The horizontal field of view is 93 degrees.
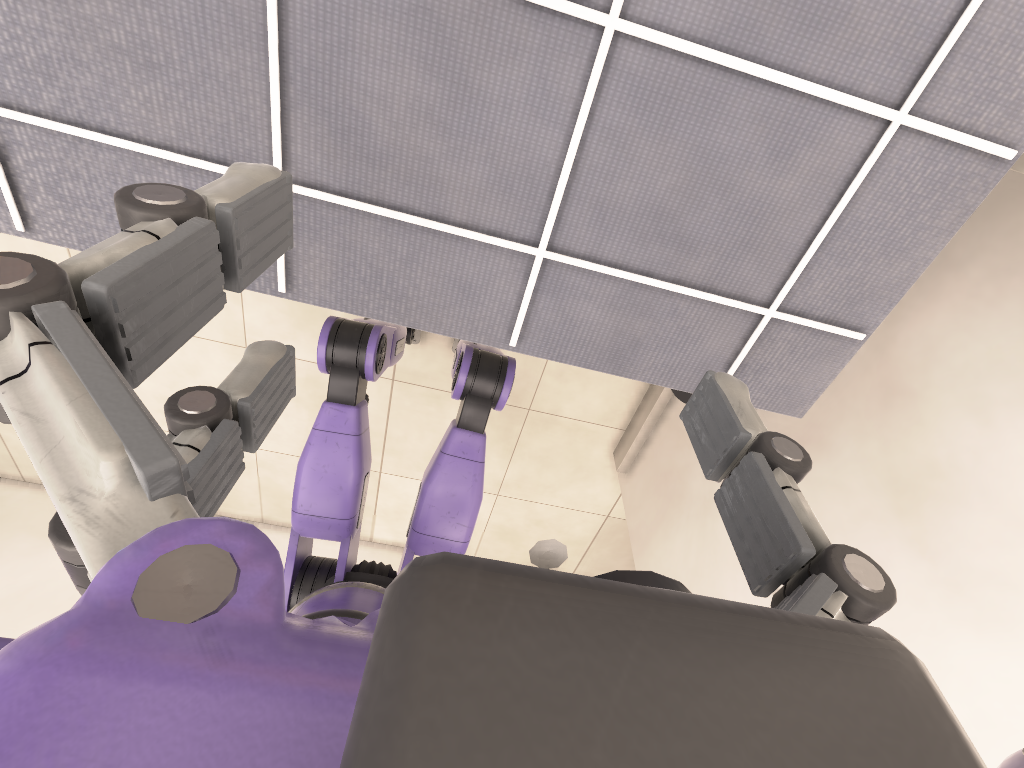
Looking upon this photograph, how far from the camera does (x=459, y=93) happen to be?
0.32m

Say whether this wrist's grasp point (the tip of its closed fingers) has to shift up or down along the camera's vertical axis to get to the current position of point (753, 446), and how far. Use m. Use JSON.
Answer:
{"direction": "down", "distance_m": 0.029}

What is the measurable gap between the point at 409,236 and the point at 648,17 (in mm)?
213

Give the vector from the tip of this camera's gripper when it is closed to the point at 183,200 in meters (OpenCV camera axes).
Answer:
(-0.061, -0.024, -0.059)

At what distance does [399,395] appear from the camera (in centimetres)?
141.2

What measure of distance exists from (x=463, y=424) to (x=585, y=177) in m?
0.50

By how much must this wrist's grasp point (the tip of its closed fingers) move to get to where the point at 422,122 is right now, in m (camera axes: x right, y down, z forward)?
(-0.059, -0.168, 0.179)

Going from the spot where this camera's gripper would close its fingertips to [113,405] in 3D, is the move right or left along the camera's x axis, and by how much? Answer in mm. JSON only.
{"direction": "left", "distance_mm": 43}

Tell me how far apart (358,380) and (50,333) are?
0.72 metres

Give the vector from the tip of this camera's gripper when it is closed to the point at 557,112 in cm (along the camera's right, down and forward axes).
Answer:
(3.3, -17.1, 17.3)

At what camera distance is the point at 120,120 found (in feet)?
1.11

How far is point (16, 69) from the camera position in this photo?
0.32 metres

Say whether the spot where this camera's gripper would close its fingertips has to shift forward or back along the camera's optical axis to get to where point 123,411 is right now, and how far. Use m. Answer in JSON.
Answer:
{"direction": "back", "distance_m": 0.099}

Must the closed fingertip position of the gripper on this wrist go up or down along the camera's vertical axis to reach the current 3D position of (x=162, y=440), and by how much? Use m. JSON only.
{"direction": "down", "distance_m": 0.018}

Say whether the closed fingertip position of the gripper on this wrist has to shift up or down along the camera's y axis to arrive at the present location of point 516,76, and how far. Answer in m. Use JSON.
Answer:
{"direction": "up", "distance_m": 0.188}

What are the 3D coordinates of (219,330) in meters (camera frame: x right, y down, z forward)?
(-0.778, -0.142, 1.295)

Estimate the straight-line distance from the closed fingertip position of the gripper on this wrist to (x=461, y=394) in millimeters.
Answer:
631

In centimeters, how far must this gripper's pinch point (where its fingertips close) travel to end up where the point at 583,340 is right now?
29.1

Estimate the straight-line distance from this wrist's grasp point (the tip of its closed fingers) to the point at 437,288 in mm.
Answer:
271

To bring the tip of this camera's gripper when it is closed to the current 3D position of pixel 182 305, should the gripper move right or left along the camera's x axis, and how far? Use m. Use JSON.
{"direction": "left", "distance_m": 0.058}
